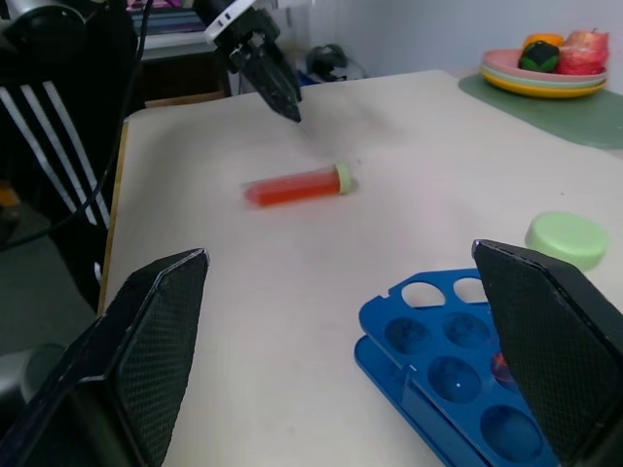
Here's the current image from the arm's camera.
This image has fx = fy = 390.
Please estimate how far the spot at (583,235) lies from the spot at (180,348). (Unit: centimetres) 19.8 cm
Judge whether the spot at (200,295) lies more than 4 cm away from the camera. yes
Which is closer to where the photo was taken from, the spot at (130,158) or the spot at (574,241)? the spot at (574,241)
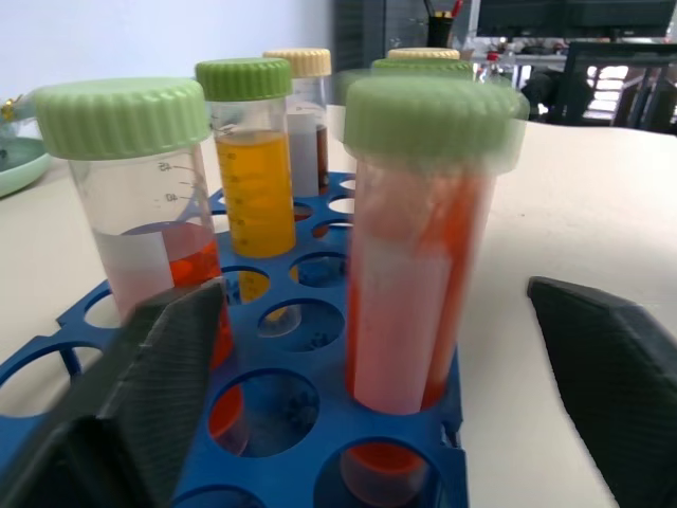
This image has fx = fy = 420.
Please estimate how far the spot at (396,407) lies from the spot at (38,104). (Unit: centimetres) 10.1 cm
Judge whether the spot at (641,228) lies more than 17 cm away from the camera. yes
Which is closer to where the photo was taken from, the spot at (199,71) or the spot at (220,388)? the spot at (220,388)
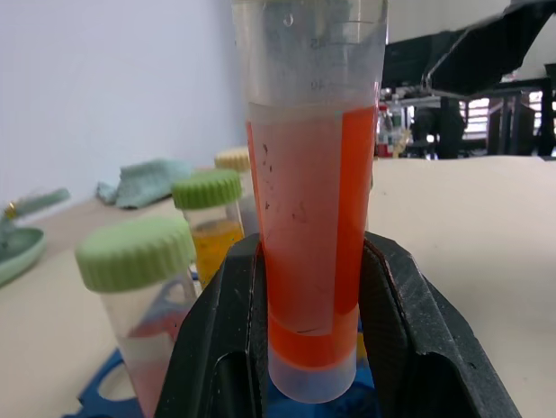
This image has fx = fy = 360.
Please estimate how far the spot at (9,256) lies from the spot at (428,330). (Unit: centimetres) 48.4 cm
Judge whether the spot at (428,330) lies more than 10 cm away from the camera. no
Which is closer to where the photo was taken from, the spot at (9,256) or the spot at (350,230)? the spot at (350,230)
